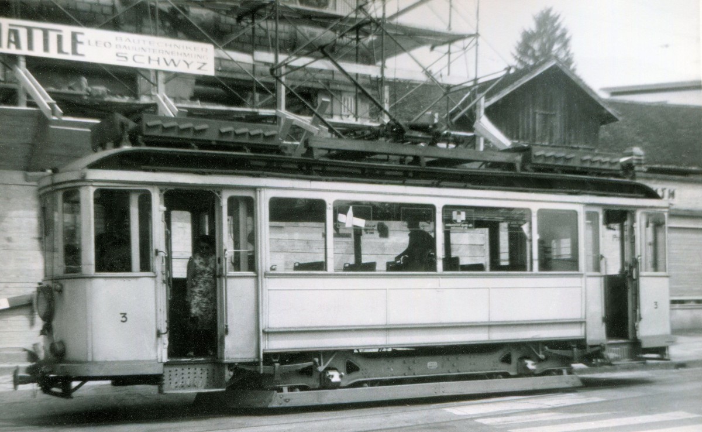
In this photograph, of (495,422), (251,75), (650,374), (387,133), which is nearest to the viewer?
(495,422)

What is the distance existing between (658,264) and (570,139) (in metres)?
12.5

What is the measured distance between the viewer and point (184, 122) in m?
7.98

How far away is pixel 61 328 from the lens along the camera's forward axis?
772cm

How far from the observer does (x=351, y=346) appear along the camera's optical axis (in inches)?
338

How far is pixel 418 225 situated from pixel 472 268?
0.98 meters

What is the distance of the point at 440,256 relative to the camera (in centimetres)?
920

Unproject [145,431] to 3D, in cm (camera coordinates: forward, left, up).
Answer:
(740, 206, -216)

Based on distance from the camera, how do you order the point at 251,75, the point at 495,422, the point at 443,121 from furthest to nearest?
the point at 443,121 → the point at 251,75 → the point at 495,422

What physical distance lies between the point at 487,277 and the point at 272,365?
3.03 meters

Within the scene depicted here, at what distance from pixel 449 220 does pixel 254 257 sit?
262cm

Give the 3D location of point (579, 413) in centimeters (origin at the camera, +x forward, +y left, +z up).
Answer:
(811, -251, -217)

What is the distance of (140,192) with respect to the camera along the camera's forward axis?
7805 millimetres

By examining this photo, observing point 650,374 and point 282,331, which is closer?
point 282,331

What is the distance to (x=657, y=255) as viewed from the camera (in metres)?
11.0

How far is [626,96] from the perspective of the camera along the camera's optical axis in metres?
23.0

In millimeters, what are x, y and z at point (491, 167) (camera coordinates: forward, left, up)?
(10234, -1945, 678)

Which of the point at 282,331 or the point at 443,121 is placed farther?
the point at 443,121

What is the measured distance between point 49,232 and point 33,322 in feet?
15.4

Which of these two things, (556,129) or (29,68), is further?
(556,129)

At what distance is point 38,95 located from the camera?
11.6 metres

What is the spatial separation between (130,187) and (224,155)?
1.06m

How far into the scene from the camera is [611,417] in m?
7.80
